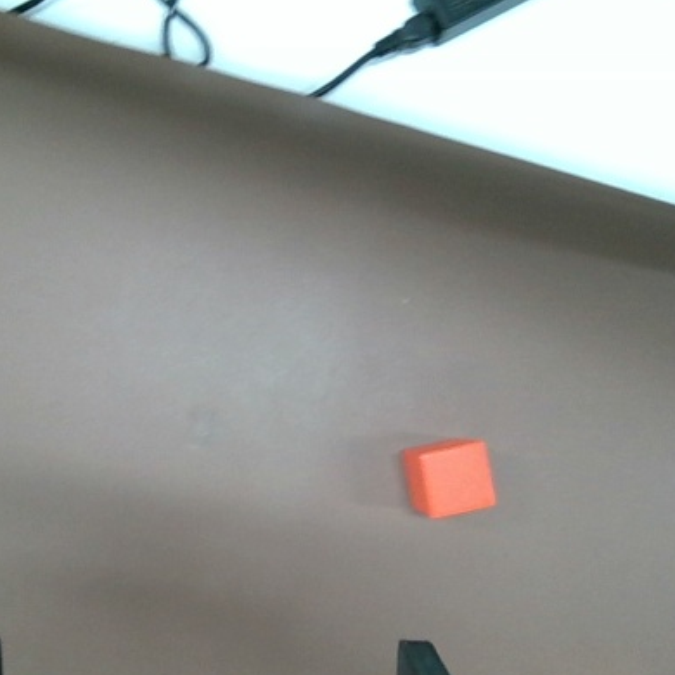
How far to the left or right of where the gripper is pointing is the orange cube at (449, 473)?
right 0.16 metres

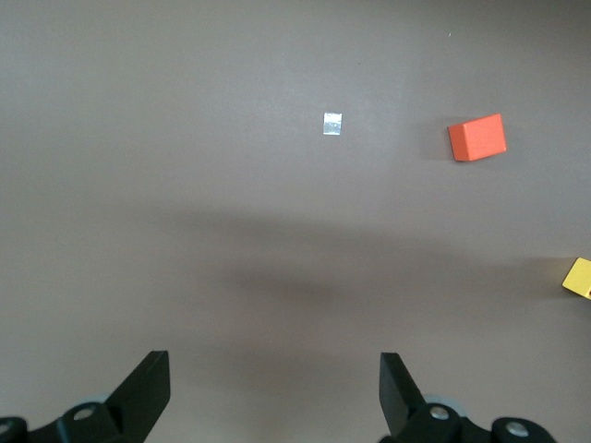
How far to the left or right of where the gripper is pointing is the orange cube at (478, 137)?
right 0.24 metres

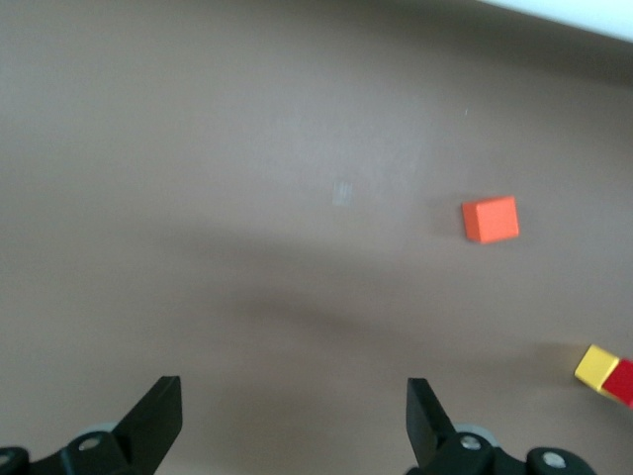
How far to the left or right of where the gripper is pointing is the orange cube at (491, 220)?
right 0.22 metres

